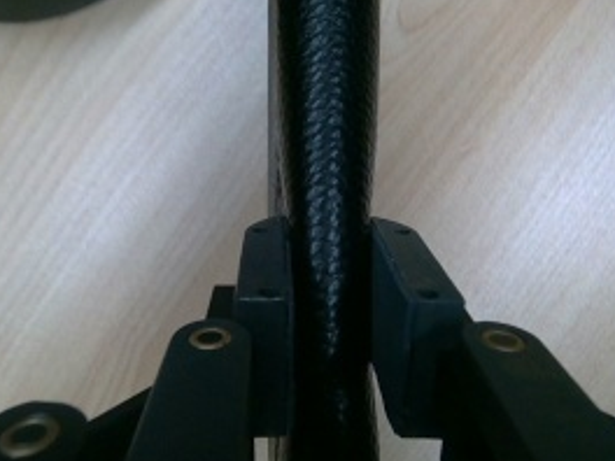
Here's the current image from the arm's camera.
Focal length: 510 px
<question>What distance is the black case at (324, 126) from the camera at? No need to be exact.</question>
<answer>roughly 9 cm</answer>
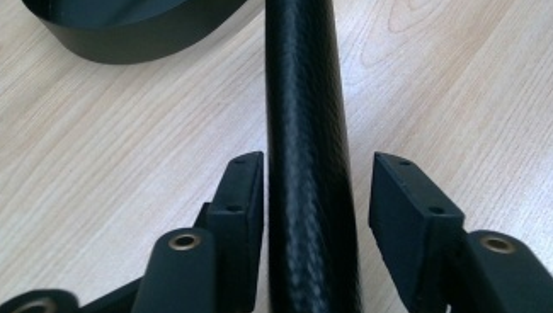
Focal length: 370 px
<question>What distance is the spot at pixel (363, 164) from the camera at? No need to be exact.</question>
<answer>roughly 18 cm</answer>
